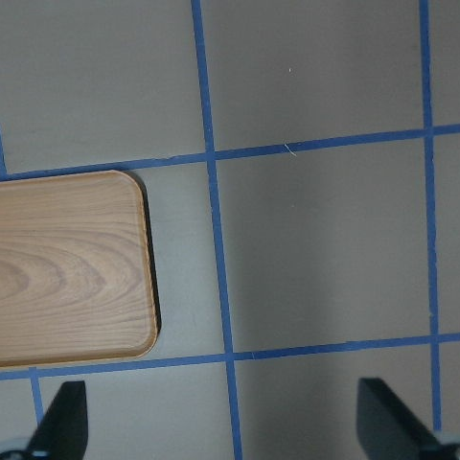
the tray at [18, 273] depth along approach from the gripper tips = 36.8 cm.
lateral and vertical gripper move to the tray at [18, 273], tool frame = 21.4 cm left, 3.5 cm down.
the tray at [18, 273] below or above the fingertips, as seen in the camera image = Above.
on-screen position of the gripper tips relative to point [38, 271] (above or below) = Below.
